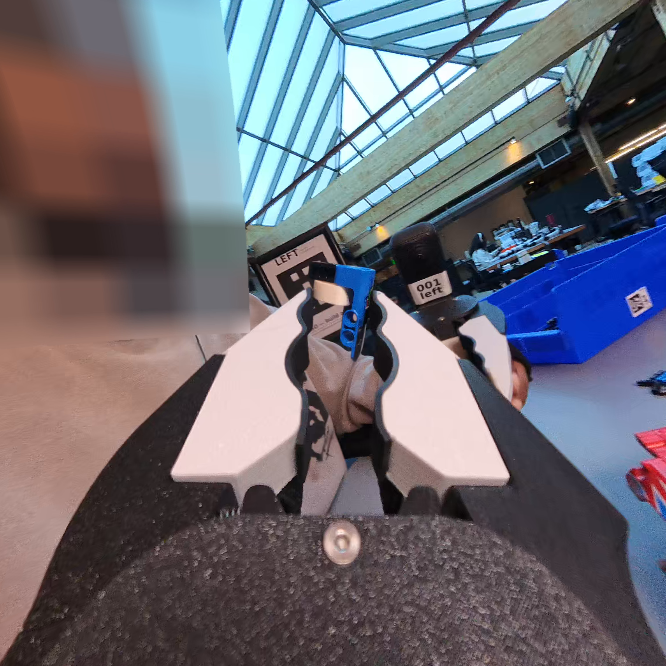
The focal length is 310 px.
Is point (311, 530) more distant from the camera than 4.1 inches? Answer yes or no. No
is point (533, 373) more distant from the lens than point (496, 361)
Answer yes or no. Yes
What's the distance from my viewpoint to point (573, 399)? 12.6 inches
How far into the scene is point (543, 64), counting from the camera? 157.7 inches
farther from camera: point (413, 360) than point (543, 33)? Answer yes or no. No
